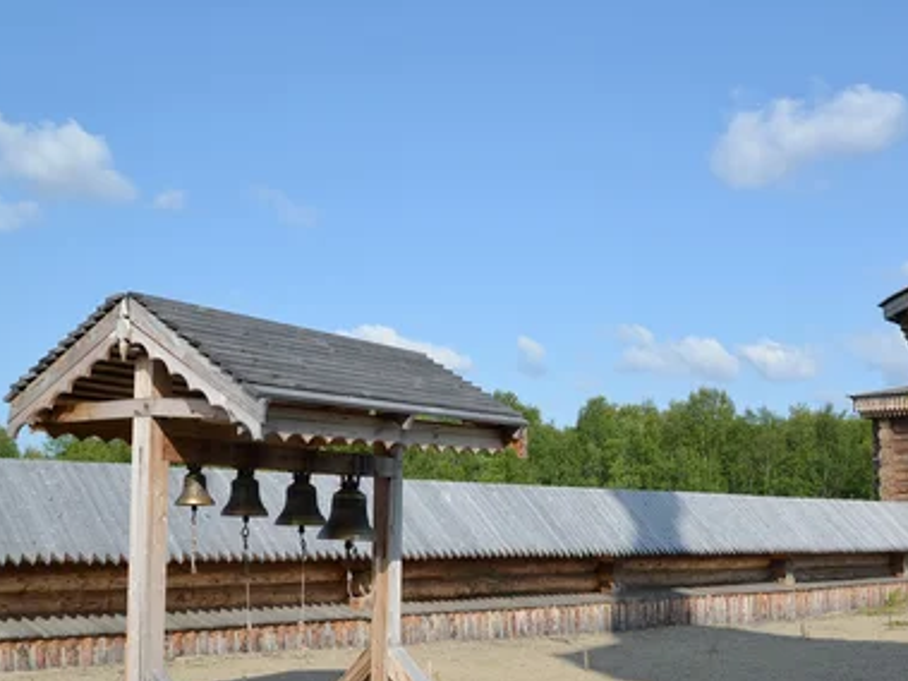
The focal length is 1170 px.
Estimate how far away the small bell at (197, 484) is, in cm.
778.9
